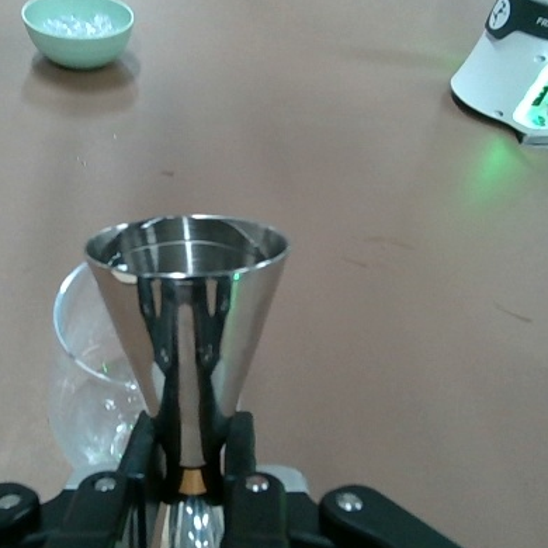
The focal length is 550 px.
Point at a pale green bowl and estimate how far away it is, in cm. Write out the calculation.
Pixel: (77, 49)
Edges: (25, 30), (131, 30)
Apparent span = 131 - 25 = 106 px
Real span: about 12.1 cm
Distance from the camera = focal length * real span / apparent span = 550 * 12.1 / 106 = 62.8 cm
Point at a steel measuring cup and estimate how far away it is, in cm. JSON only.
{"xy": [188, 297], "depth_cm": 10.4}
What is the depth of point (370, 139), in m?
0.647
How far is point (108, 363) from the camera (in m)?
0.230
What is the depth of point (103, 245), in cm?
12.7
